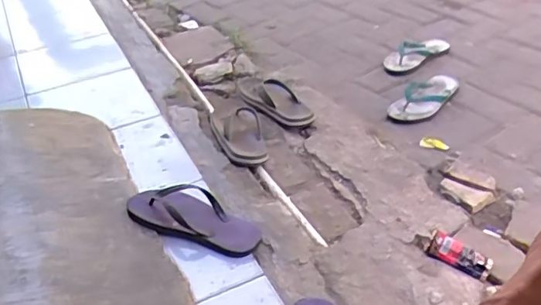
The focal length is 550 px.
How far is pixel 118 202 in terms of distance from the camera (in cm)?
106.9

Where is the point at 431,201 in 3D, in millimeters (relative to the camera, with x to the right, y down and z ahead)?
(326, 99, 1109)

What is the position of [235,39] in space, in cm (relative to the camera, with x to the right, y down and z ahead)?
(-11.5, -36.7, 178.6)

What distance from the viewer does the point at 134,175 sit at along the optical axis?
1161 mm

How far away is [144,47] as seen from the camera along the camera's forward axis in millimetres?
1719

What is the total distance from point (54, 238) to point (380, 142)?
2.401 ft

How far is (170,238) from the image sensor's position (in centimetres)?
100.1

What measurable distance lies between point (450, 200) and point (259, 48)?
0.860 metres

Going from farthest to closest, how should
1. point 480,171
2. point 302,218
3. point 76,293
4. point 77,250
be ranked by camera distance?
1. point 480,171
2. point 302,218
3. point 77,250
4. point 76,293

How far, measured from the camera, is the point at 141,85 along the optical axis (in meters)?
1.523

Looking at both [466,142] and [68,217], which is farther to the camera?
[466,142]

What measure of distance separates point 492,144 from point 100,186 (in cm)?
88.0

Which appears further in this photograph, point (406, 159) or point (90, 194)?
point (406, 159)

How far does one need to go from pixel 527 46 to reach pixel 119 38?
1.237 meters

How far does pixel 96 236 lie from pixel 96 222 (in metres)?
0.043

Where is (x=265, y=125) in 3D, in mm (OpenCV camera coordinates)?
(-12, -65, 1335)

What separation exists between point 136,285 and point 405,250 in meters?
0.469

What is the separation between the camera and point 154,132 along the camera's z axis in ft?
4.239

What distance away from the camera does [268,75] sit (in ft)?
5.260

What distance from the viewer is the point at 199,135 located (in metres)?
1.299

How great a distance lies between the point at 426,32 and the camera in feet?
5.801

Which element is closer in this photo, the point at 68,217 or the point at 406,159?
the point at 68,217

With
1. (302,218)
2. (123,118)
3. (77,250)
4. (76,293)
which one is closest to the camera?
(76,293)
